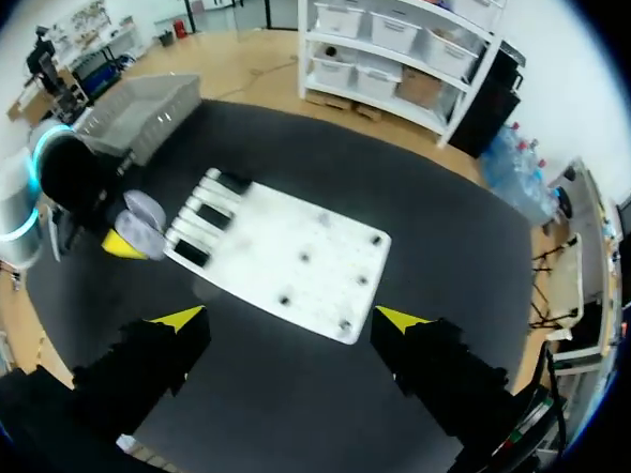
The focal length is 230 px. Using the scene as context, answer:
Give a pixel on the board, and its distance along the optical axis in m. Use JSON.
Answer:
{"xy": [251, 231], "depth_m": 0.297}

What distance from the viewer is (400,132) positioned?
4.781 feet

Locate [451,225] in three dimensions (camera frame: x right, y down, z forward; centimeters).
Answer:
(22.9, -1.7, 33.1)

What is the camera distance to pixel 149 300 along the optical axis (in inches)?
9.92

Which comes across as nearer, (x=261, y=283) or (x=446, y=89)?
(x=261, y=283)

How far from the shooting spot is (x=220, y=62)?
5.761 feet

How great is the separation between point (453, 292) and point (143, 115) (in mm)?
778

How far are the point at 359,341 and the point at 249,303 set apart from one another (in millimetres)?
147

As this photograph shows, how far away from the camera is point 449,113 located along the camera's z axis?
4.518 ft

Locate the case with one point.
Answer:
(143, 211)

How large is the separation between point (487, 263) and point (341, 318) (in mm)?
281

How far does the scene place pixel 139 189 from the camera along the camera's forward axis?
1.039ft

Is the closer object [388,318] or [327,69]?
[388,318]

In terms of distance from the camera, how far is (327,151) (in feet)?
1.203

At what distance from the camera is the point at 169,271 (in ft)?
0.891

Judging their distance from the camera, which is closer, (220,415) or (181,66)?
(220,415)

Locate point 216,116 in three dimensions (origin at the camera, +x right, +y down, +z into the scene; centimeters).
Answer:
(-20.2, -25.3, 39.3)

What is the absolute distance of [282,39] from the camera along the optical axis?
6.671 ft

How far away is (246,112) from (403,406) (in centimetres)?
57.7
